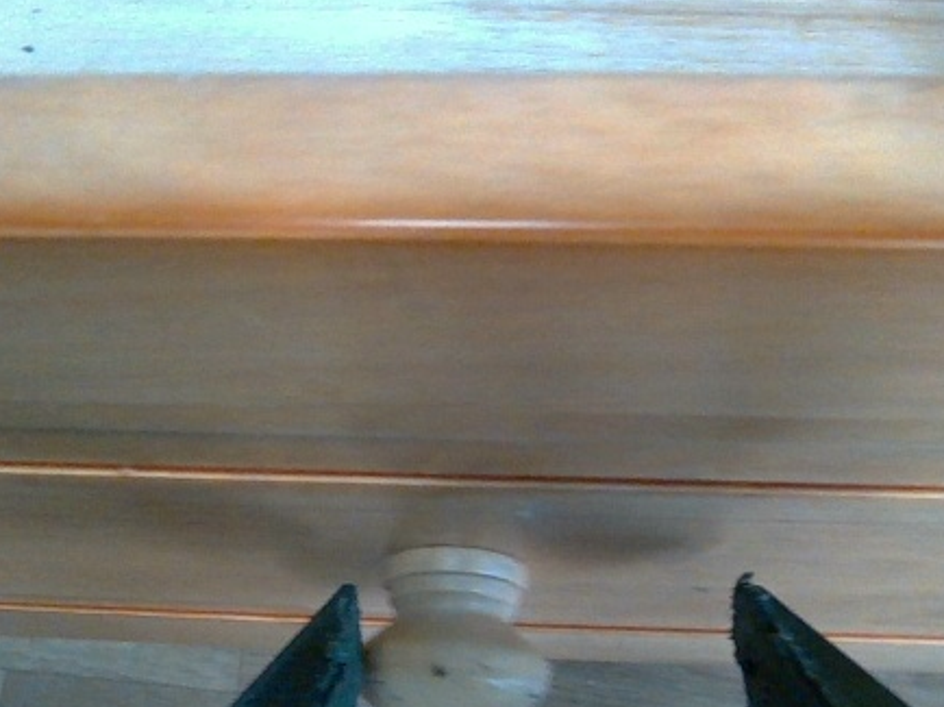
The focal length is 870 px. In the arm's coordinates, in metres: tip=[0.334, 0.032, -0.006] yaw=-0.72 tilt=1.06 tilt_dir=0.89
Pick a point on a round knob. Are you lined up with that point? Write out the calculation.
Round knob: pixel (455, 636)
Spot straight below the gripper: (534, 609)
Error right in the picture ~ -0.008 m
Error up in the picture ~ -0.004 m
Picture right, in the arm's axes = (cos(yaw), sin(yaw)) = (cos(-0.72), sin(-0.72)) = (0.752, -0.659)
Picture up, in the arm's axes = (-sin(yaw), cos(yaw)) = (0.659, 0.752)
Move = error right * picture right + error up * picture up = -0.008 * (0.752, -0.659) + (-0.004) * (0.659, 0.752) = (-0.009, 0.002) m
Target = tip + move = (0.334, 0.032) + (-0.009, 0.002) = (0.325, 0.034) m
Distance to move = sqrt((-0.009)**2 + 0.002**2) = 0.009 m
Lined up (within 0.02 m)? 0.009 < 0.02, so yes
